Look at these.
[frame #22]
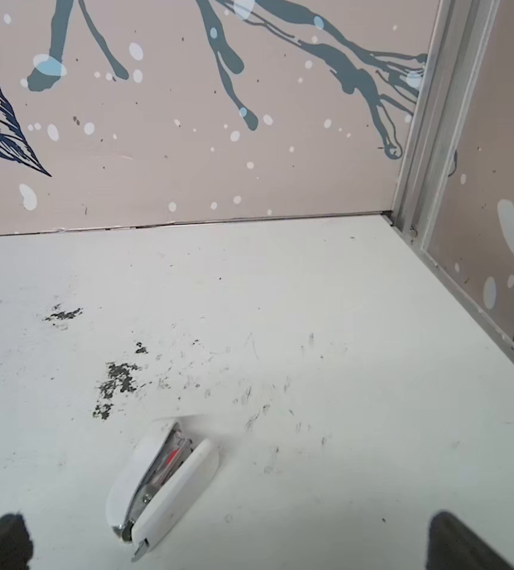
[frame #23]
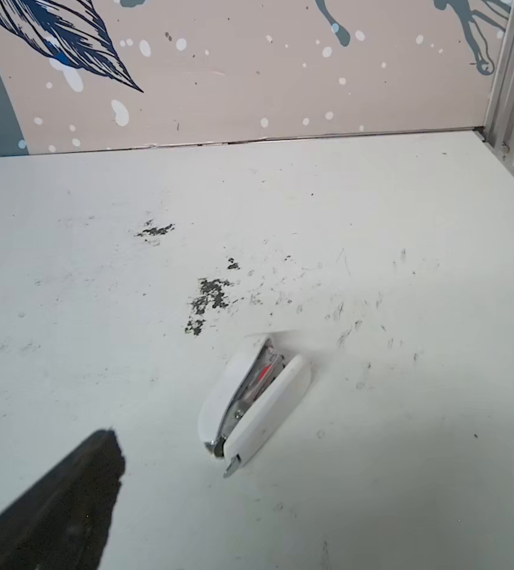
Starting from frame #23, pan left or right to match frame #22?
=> right
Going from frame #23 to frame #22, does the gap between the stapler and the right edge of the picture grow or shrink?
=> grow
